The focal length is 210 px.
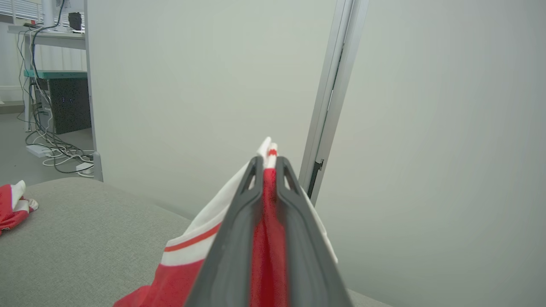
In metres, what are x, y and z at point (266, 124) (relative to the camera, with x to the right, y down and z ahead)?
(-0.014, -0.079, 0.614)

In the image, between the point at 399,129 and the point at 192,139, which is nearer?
the point at 399,129

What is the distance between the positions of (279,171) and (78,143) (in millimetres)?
2109

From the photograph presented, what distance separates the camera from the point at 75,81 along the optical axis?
168.1 centimetres

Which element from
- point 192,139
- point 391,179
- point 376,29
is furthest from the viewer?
point 192,139

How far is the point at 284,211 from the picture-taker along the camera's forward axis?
7.5 cm

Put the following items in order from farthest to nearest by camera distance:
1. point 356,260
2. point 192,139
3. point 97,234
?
point 192,139 → point 356,260 → point 97,234

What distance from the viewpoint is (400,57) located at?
45.4 cm

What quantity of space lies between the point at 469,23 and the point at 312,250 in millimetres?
582

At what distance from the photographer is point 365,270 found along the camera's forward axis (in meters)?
0.602

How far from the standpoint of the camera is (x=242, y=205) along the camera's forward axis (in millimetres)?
75

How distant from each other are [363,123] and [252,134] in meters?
0.312

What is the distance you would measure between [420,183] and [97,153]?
1.286m

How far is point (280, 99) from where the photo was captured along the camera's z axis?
58.1cm

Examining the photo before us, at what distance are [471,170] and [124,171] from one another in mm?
1206

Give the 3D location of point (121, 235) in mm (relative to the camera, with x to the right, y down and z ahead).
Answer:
(-280, 157, 383)

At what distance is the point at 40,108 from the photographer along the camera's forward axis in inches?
63.07

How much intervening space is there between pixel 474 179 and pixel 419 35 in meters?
0.341

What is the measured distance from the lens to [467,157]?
17.61 inches

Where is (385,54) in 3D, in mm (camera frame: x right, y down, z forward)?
(257, -219, 463)

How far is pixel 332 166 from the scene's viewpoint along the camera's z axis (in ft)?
1.874

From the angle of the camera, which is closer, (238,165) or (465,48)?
(465,48)

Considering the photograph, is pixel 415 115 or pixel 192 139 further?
pixel 192 139
